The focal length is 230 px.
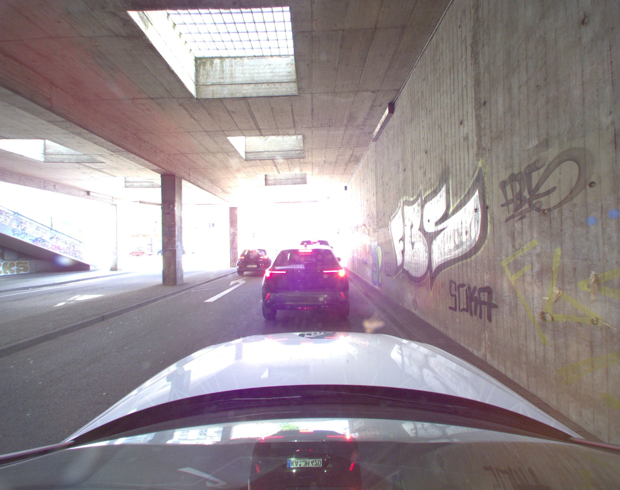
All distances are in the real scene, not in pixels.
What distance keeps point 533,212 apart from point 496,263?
0.67m

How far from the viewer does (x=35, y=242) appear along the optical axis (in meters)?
12.5

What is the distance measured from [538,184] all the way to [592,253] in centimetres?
72

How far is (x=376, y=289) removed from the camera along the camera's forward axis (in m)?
7.26

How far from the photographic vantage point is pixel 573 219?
1.84 metres

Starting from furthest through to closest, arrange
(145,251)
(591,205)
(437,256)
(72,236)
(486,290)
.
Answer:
1. (145,251)
2. (72,236)
3. (437,256)
4. (486,290)
5. (591,205)

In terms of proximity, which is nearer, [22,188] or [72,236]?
[22,188]

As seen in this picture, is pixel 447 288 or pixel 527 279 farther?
pixel 447 288

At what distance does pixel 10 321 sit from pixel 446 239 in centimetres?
817

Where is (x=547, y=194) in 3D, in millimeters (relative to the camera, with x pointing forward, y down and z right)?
(2036, -425, 2045)

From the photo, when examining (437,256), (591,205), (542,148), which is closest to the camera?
(591,205)

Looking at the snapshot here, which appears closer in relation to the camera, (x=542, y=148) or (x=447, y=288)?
(x=542, y=148)

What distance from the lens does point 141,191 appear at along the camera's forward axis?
13.6m

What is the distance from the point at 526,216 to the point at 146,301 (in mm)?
7773

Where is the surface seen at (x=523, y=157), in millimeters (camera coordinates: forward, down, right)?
(2249, -824, 2027)

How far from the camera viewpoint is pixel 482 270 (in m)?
2.81

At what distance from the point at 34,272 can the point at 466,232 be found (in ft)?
71.7

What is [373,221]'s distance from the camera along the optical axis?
7776 mm

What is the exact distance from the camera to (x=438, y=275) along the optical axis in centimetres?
382

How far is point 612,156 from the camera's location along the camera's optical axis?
159 cm

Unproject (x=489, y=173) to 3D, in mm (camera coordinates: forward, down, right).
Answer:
(2676, -801, 2026)

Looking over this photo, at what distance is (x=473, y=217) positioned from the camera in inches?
117

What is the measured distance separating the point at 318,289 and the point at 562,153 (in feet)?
11.6
